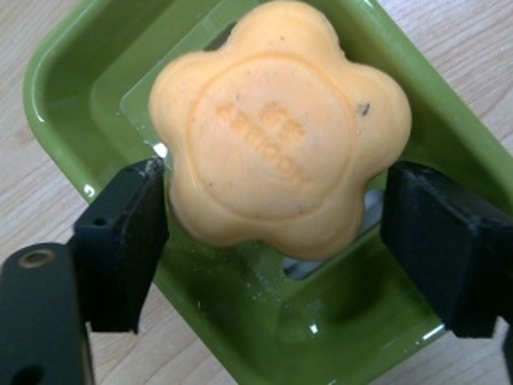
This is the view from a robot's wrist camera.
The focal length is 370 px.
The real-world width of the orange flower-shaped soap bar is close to 0.048 m.
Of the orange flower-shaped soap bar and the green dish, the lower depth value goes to the orange flower-shaped soap bar.
